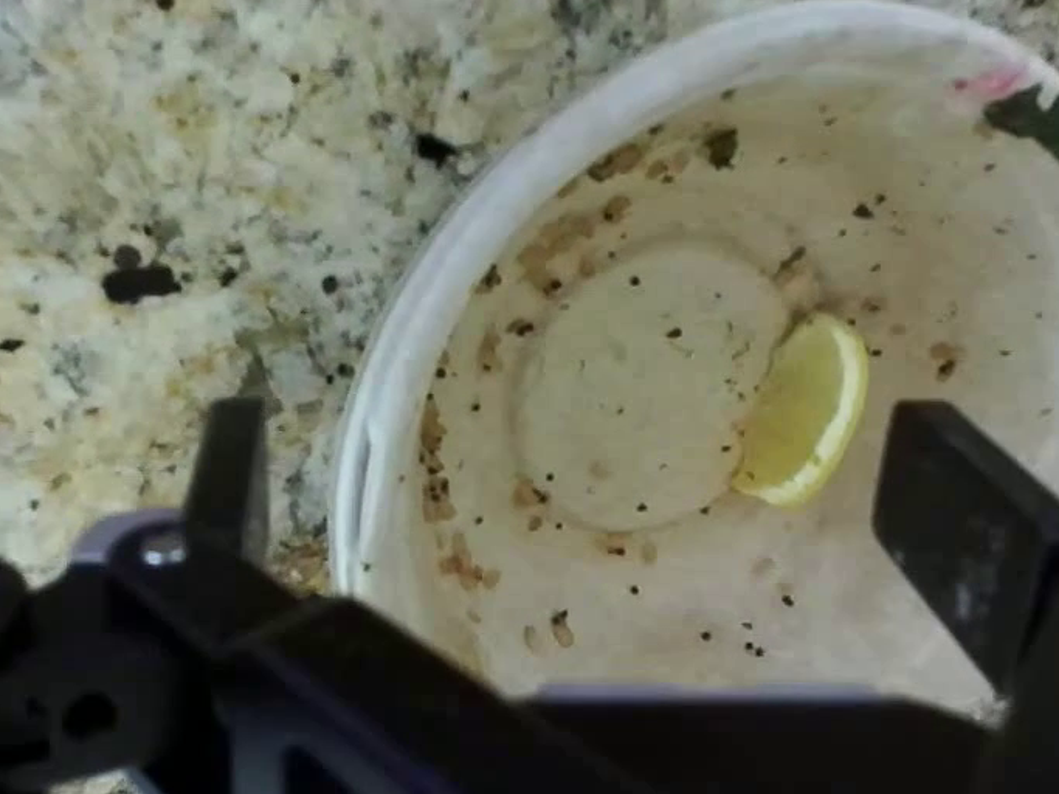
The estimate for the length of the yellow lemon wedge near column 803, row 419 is 54 mm.
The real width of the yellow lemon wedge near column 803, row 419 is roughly 28 mm.
